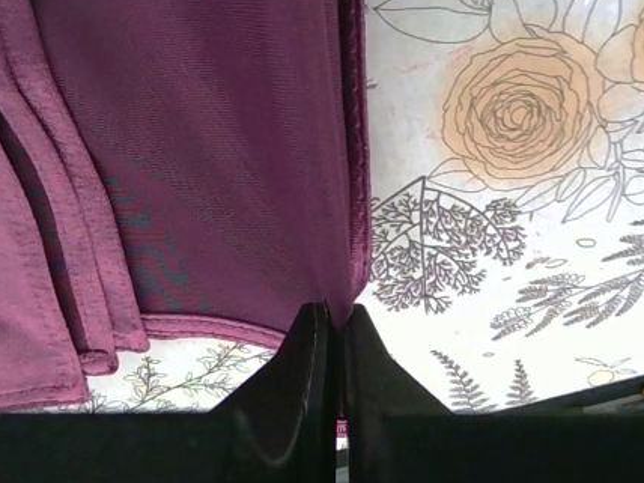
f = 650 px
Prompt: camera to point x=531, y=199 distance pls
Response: The range from the camera to point x=531, y=199 is 17.2 cm.

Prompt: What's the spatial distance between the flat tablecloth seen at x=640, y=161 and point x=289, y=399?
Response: distance from the flat tablecloth seen at x=640, y=161 to point x=289, y=399 is roughly 12.4 cm

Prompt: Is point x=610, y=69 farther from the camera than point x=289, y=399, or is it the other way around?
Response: From the camera's viewpoint, the farther of point x=610, y=69 and point x=289, y=399 is point x=610, y=69.

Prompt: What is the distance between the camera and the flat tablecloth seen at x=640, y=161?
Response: The picture puts the flat tablecloth seen at x=640, y=161 at a depth of 16.5 cm.

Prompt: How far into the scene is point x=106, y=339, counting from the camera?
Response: Seen from the camera, point x=106, y=339 lies at a depth of 19.3 cm.

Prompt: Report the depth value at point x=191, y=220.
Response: The picture puts point x=191, y=220 at a depth of 17.2 cm.

